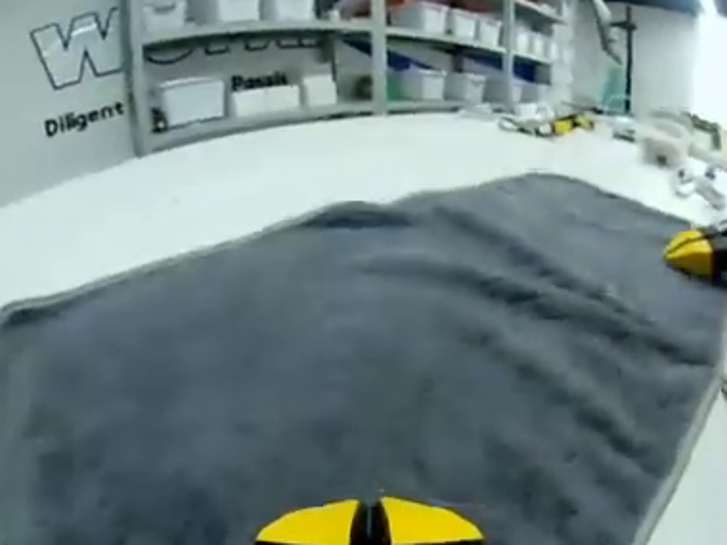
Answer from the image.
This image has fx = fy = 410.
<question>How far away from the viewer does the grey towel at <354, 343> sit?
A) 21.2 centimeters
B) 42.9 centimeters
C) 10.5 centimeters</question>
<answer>A) 21.2 centimeters</answer>
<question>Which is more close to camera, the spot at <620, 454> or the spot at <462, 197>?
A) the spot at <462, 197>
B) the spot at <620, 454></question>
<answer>B) the spot at <620, 454></answer>
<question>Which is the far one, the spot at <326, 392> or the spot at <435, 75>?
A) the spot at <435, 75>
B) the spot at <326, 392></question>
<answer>A) the spot at <435, 75></answer>
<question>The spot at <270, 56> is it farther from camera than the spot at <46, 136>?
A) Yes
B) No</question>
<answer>A) Yes</answer>
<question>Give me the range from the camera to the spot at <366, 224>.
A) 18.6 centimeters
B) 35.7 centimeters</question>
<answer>B) 35.7 centimeters</answer>
